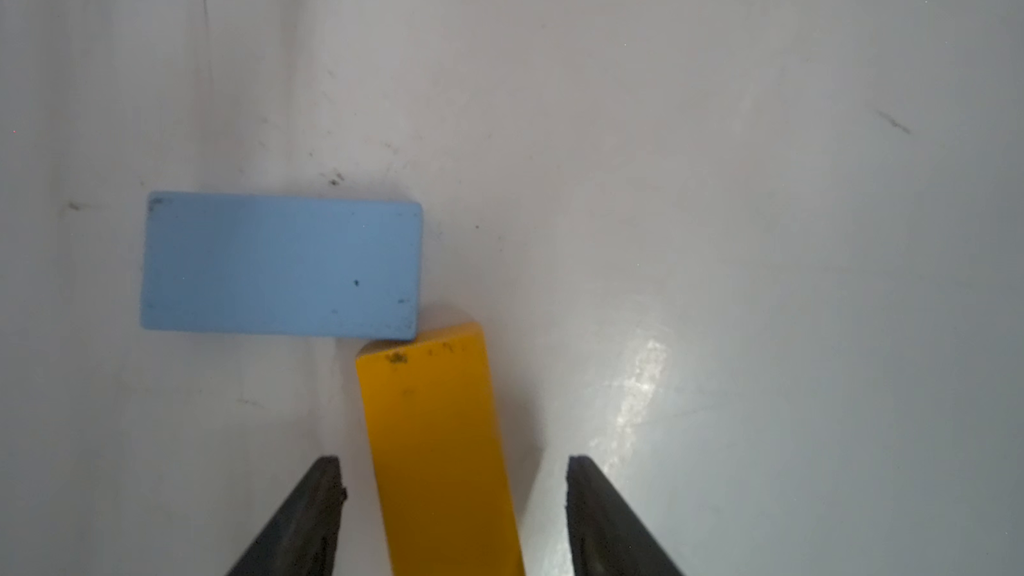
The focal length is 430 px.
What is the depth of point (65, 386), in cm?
10.6
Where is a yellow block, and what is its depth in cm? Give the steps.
Position in the image: (429, 402)
Endpoints: (379, 493), (505, 471)
Size in pixels = √((505 - 379)² + (493 - 471)²) = 128 px
Actual size ≈ 2.8 cm
Depth = focal length · actual size / size in pixels = 430 · 2.8 / 128 = 9.4 cm
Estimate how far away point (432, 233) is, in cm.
11.0
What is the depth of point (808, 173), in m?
0.114
